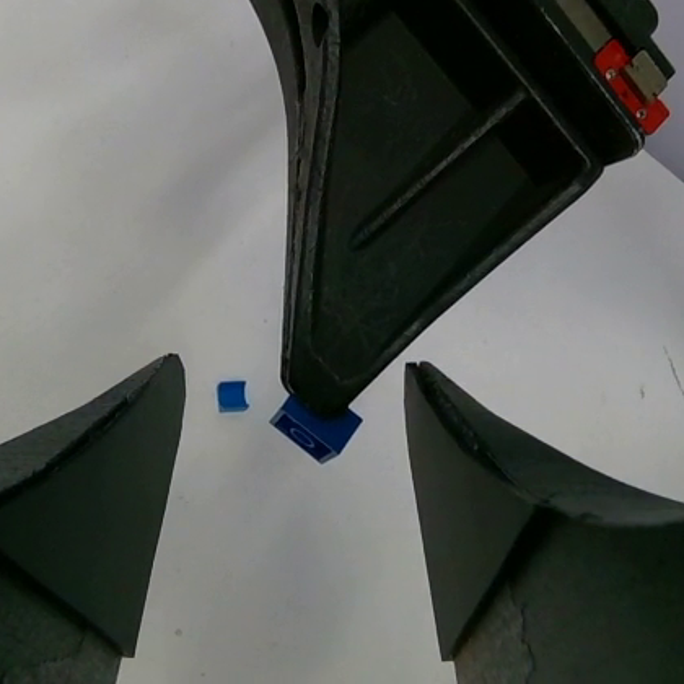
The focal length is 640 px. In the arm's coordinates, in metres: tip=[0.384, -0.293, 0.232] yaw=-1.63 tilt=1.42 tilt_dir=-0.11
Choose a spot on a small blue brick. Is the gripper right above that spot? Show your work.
Small blue brick: pixel (316, 432)
Going straight down, the gripper lands at: (291, 372)
Offset right in the image ~ 0.003 m
Offset up in the image ~ -0.017 m
Image right, in the arm's axes = (cos(yaw), sin(yaw)) = (cos(-1.63), sin(-1.63)) = (-0.059, -0.998)
Image up, in the arm's axes = (-sin(yaw), cos(yaw)) = (0.998, -0.059)
Move = offset right * image right + offset up * image up = 0.003 * (-0.059, -0.998) + (-0.017) * (0.998, -0.059) = (-0.017, -0.002) m
Target = tip + move = (0.384, -0.293) + (-0.017, -0.002) = (0.367, -0.295) m
Distance to move = sqrt((-0.017)**2 + (-0.002)**2) = 0.017 m
Lined up (within 0.02 m)? 0.017 < 0.02, so yes
